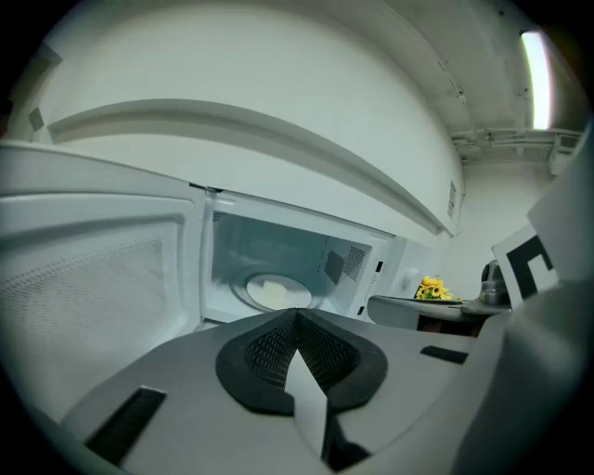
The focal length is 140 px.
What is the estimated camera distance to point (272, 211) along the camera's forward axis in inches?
8.08

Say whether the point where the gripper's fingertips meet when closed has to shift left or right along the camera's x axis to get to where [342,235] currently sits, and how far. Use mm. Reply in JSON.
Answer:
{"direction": "right", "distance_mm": 68}

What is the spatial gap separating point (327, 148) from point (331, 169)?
146 mm

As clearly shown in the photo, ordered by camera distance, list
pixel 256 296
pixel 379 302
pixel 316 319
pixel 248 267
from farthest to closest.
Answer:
pixel 248 267 → pixel 256 296 → pixel 379 302 → pixel 316 319

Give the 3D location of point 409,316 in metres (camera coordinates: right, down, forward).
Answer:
(0.120, 0.082, 0.114)

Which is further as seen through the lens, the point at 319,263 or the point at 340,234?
the point at 319,263

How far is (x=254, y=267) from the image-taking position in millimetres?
446

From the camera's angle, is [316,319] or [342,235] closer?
[316,319]

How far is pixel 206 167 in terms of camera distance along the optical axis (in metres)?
0.667

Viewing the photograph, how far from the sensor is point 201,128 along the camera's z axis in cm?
59.2

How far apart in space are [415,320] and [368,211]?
111.9 cm

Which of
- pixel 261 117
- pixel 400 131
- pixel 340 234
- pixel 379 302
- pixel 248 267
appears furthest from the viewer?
pixel 400 131

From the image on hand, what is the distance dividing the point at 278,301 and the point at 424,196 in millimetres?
1701

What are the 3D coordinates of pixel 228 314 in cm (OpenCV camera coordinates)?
(-12.7, 14.1, 23.0)

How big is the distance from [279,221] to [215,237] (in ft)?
0.402

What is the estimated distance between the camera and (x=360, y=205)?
40.68 inches

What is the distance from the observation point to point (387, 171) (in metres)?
0.884

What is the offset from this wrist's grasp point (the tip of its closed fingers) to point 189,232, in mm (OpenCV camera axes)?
(-148, -63, 48)

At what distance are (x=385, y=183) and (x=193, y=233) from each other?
1.298 m

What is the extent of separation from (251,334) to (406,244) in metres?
0.269

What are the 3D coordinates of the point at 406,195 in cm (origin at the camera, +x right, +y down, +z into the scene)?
(101.9, -41.2, 107.2)

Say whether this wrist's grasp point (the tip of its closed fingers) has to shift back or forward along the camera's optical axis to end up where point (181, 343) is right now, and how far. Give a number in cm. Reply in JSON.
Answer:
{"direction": "back", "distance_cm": 6.2}

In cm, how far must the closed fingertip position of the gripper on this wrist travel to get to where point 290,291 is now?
26.7

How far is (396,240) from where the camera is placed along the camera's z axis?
0.768ft

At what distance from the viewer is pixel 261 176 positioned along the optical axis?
776 mm

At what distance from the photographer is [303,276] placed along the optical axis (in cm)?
47.1

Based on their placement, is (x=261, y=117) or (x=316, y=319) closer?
(x=316, y=319)
